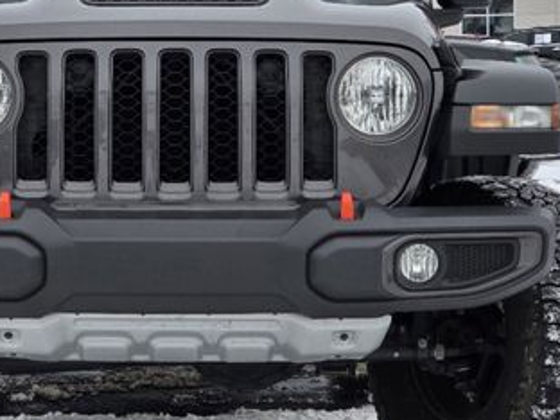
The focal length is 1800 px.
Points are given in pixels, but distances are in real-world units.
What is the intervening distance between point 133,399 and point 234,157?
2575mm

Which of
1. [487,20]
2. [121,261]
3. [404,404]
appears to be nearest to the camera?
[121,261]

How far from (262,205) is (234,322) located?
12.5 inches

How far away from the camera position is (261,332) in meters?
4.71

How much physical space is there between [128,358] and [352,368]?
130 centimetres

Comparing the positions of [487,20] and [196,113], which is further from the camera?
[487,20]

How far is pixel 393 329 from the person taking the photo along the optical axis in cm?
518

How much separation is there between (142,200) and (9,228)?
36 cm

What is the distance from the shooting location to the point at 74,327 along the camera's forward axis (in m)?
4.66

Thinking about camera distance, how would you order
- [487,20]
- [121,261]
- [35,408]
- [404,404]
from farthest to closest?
[487,20] → [35,408] → [404,404] → [121,261]

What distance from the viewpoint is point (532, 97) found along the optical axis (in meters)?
5.07

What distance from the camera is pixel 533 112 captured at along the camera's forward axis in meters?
5.09

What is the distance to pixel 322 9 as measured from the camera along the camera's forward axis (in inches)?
193

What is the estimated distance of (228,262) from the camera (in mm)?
4584

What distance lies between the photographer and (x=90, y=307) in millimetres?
4619

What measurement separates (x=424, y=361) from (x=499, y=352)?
0.22 metres

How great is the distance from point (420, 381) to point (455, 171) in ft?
2.51

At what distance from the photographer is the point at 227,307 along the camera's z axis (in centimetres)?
463

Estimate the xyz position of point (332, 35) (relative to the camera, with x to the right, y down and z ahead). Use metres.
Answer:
(0.14, -0.47, 4.79)

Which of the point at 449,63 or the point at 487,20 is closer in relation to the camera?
the point at 449,63

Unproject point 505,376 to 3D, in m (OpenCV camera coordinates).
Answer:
(0.64, 0.47, 5.15)

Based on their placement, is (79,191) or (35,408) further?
(35,408)

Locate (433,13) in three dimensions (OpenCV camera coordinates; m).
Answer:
(0.53, -0.67, 6.19)
